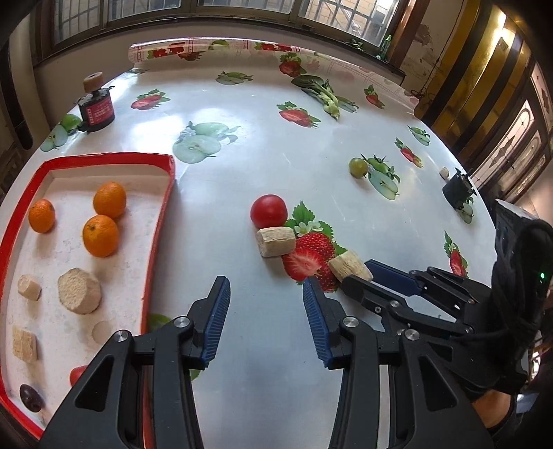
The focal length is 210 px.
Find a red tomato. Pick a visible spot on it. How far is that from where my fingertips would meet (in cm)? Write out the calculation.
Where the fingertips would meet: pixel (265, 282), depth ≈ 13.1 cm
Red tomato: pixel (268, 212), depth ≈ 18.0 cm
Forward = object depth − fingertip depth = 18.0 − 13.1 = 4.9 cm
Right of the fingertips ≈ 0.2 cm
Down from the fingertips ≈ -4.6 cm
Total distance = √(forward² + right² + down²) = √(4.9² + 0.2² + (-4.6)²) = 6.7 cm
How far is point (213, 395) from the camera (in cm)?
11.5
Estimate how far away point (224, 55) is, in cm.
39.7
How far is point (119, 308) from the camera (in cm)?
13.0
